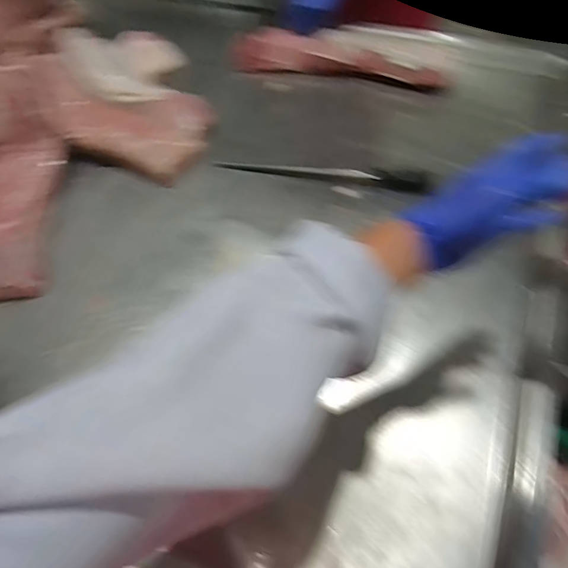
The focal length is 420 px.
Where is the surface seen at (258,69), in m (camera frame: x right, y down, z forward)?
(-0.058, -0.487, 0.958)

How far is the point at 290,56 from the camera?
95.0 cm

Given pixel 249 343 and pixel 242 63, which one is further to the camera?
pixel 242 63

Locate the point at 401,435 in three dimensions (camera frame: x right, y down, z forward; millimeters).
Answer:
(162, 209, 584)

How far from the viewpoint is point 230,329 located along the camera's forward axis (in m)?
0.26

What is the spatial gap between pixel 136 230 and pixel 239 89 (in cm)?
41.0

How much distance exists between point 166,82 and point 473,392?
34.96 inches

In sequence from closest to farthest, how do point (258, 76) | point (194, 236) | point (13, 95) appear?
point (194, 236), point (13, 95), point (258, 76)

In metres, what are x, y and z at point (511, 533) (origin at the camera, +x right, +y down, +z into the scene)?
(0.279, 0.306, 0.520)

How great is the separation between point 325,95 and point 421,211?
28.98 inches

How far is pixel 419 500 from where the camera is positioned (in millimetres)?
550

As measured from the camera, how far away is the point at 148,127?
85.8cm

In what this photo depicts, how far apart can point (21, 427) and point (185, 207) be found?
0.68 meters

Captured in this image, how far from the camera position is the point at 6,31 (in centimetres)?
78.7

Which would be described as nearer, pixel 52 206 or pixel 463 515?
pixel 463 515

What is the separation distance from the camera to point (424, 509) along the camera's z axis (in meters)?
0.55

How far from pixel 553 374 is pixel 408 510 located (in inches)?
10.78

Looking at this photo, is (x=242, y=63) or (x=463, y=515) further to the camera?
(x=242, y=63)

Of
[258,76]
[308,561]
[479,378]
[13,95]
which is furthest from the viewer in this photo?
[258,76]

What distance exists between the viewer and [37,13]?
2.798 ft

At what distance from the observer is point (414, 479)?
0.56 meters

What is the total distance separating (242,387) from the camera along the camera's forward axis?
0.868 feet

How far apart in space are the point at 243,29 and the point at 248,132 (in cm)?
22.8
